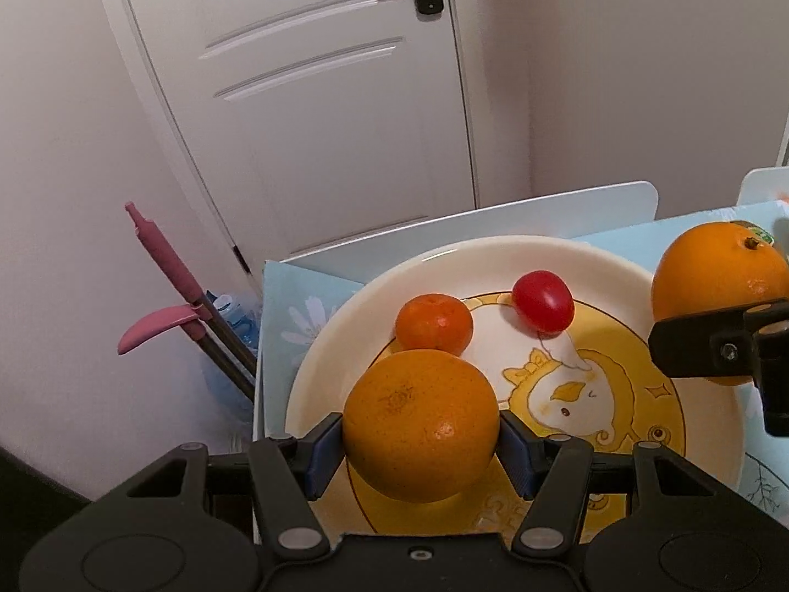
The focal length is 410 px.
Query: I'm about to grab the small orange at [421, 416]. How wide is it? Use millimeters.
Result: 53
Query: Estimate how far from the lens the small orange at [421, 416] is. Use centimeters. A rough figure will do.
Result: 13
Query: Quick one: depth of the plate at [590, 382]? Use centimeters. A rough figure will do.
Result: 19
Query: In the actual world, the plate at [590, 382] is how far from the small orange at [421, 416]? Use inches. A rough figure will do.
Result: 4
